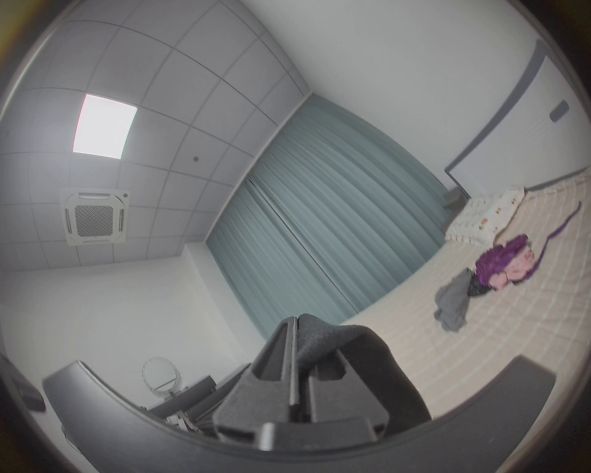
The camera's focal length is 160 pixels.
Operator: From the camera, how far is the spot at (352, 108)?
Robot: 153.7cm
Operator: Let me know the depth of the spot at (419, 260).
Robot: 143.9cm
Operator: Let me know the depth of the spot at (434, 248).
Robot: 136.2cm
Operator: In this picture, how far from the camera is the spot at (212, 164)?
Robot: 193.9cm
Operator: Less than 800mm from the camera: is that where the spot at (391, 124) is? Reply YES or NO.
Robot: NO
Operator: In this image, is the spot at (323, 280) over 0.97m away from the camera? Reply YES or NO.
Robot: YES
